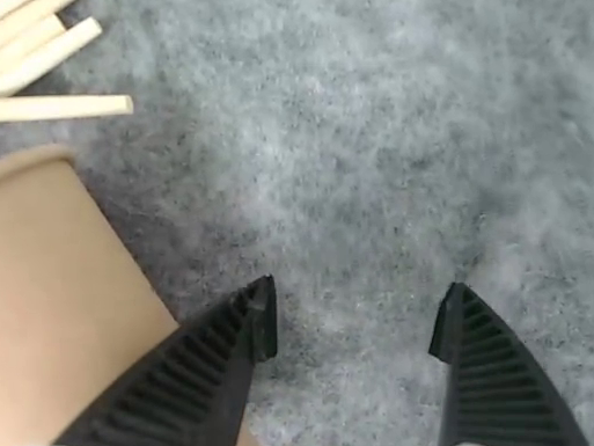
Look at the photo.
- Depth of the grey cloth at (453, 87) from the viewer in m? Return JSON.
- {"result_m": 0.142}
- please estimate depth for the point at (354, 199)
(in m) Return JSON.
- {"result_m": 0.146}
- Looking at this photo, would you say the point at (4, 362) is nearer to the camera than the point at (486, 228)? Return JSON.
- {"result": true}
- Nearer to camera: the point at (30, 340), or the point at (327, 404)? Return JSON.
- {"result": "point at (30, 340)"}
- Estimate the camera's range to the point at (530, 434). (in m) Return JSON.
- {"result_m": 0.085}
- depth from camera for the point at (429, 301)
(in m) Return JSON.
- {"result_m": 0.148}
- dist the grey cloth at (453, 87) to the point at (429, 301) in m? Return JSON.
- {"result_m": 0.059}
